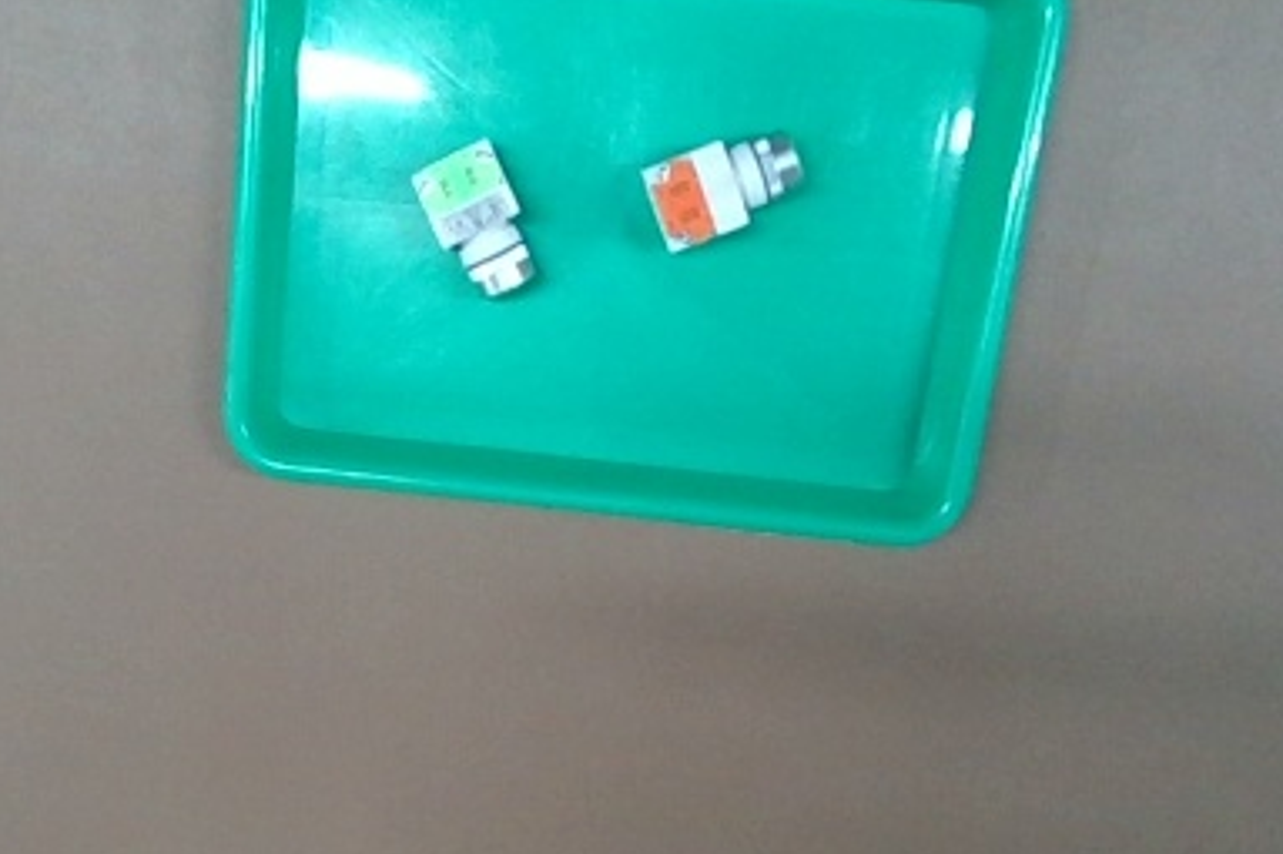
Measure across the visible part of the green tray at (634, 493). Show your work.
Real size ≈ 33.9 cm
Opposite edges: (237, 166), (1023, 253)
Size in the image = √((1023 − 237)² + (253 − 166)²) = 791 px
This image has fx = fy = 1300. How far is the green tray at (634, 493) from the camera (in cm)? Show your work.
Distance = focal length × real size / size in the image = 1300 × 33.9 / 791 = 55.7 cm
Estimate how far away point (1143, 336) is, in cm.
57.9
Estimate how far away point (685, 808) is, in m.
0.652
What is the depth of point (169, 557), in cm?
63.1
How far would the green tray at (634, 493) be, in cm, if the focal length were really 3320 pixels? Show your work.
Distance = focal length × real size / size in the image = 3320 × 33.9 / 791 = 142.3 cm
